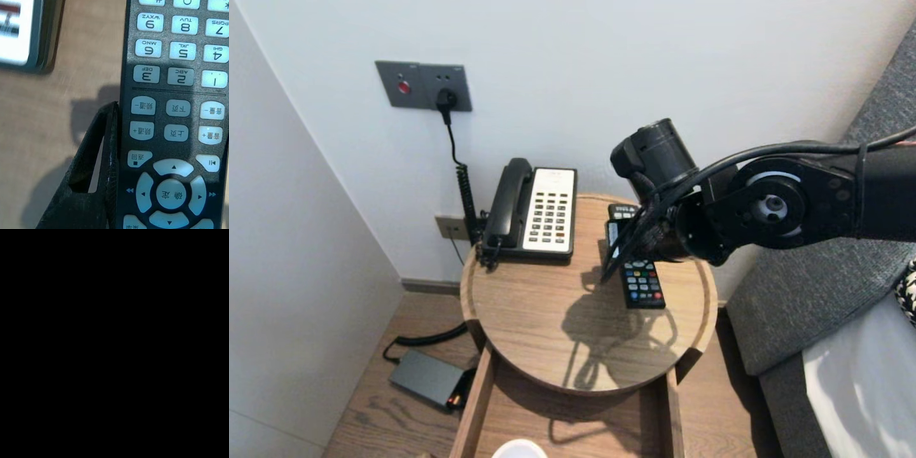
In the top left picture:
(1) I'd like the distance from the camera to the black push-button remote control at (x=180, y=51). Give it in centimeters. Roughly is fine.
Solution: 11 centimeters
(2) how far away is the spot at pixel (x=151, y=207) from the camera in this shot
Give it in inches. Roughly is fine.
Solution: 4 inches
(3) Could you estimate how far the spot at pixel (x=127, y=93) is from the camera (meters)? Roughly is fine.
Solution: 0.11 meters
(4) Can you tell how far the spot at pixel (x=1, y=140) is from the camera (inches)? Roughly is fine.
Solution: 8 inches
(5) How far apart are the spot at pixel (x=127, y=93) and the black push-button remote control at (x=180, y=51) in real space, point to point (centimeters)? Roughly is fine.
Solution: 3 centimeters
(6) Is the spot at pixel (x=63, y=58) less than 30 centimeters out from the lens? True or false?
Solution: true
